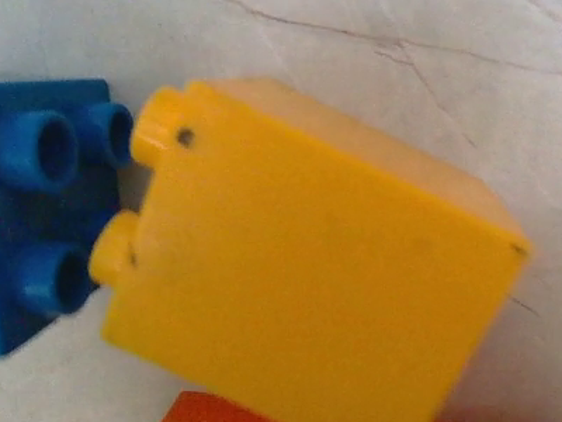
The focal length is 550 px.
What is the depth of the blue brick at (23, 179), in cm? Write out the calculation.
Real size: about 3.2 cm
Opposite edges: (23, 82), (23, 342)
Apparent size = 342 - 82 = 260 px
Distance = focal length * real size / apparent size = 550 * 3.2 / 260 = 6.8 cm
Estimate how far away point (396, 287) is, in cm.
5.9
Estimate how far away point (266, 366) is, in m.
0.063
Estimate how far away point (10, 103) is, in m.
0.063
